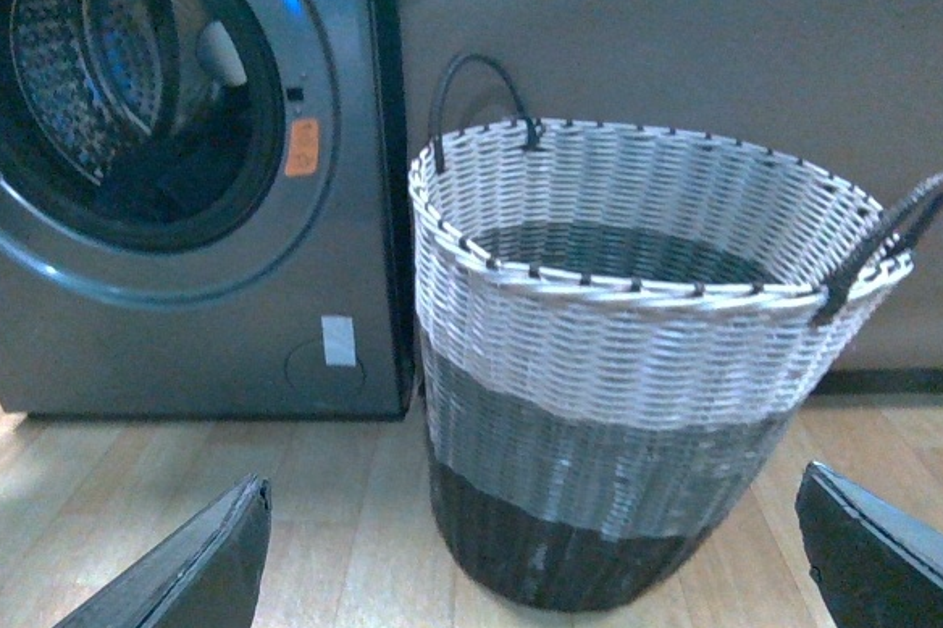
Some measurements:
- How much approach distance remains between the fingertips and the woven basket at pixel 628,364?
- About 32.9 centimeters, forward only.
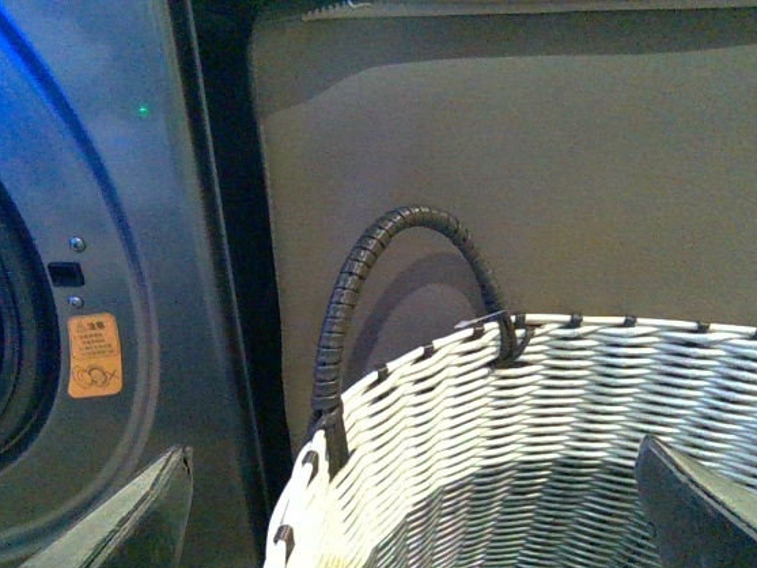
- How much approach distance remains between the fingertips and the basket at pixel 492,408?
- About 19.9 centimeters, forward only.
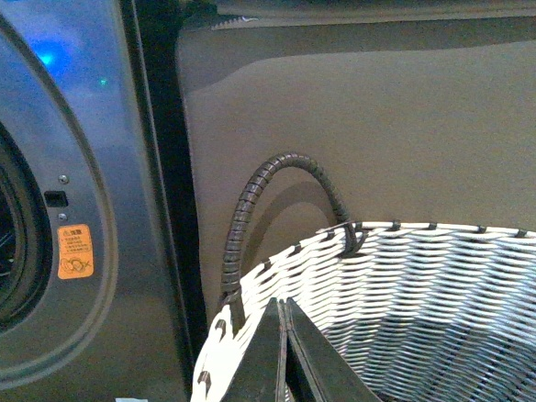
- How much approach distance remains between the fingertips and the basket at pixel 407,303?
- About 20.7 centimeters, forward only.
